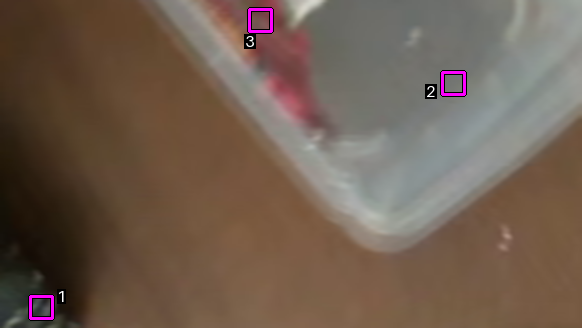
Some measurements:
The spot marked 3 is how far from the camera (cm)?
34.0 cm, roughly.
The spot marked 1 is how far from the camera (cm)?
Around 33.3 cm.
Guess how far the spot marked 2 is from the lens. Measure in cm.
Maybe 35.1 cm.
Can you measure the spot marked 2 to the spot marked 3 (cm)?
My estimate is 11.3 cm.
